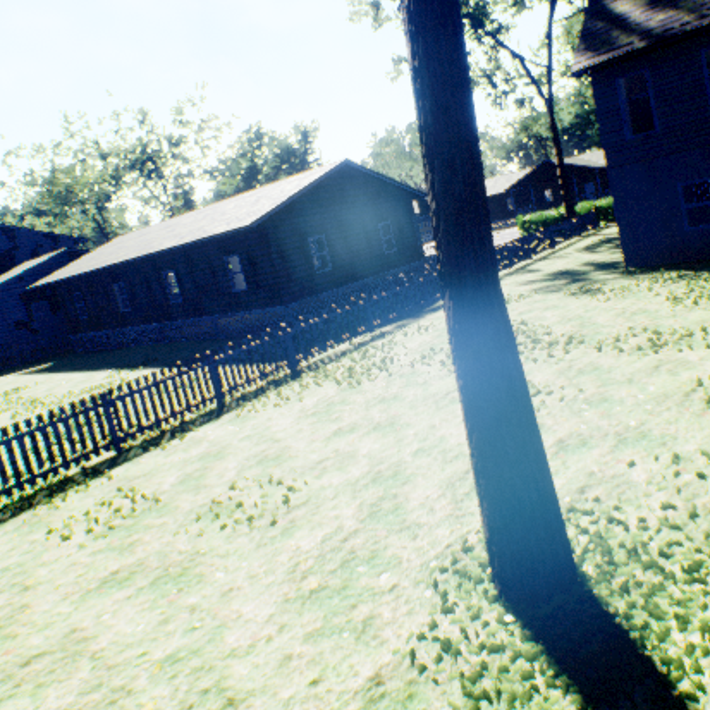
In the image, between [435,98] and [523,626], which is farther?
[523,626]

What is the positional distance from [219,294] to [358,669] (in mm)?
21977

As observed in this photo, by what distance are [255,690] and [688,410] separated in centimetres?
598

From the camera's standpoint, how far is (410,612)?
16.4 feet

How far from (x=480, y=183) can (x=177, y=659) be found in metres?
4.77

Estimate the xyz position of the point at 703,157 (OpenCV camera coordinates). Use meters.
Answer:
(10.86, -6.15, 15.61)

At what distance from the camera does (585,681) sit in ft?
12.7

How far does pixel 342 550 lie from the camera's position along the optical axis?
6193 mm

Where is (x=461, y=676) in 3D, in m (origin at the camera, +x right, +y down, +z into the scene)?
(0.77, 2.23, 4.18)

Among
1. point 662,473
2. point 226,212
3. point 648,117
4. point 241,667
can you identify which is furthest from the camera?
point 226,212

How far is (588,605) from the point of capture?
174 inches

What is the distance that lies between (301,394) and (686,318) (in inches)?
333

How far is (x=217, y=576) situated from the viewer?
6395 millimetres

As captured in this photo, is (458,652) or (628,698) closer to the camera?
(628,698)

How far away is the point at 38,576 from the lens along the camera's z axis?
7539mm

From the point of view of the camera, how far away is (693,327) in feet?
33.9

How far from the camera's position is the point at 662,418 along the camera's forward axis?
7.08 meters

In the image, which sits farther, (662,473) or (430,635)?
(662,473)

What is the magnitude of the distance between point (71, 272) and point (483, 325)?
1296 inches

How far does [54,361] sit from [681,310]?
3268 cm

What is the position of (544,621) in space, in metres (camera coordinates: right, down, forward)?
(1.48, 2.02, 4.46)

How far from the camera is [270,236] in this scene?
21917 millimetres

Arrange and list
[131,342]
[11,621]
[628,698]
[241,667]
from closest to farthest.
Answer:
[628,698], [241,667], [11,621], [131,342]
